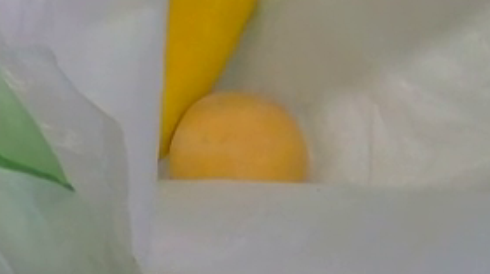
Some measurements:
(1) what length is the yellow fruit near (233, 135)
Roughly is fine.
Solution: 60 millimetres.
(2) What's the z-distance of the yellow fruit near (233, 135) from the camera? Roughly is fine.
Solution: 310 millimetres.
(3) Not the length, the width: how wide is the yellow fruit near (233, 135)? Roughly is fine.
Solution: 40 millimetres.
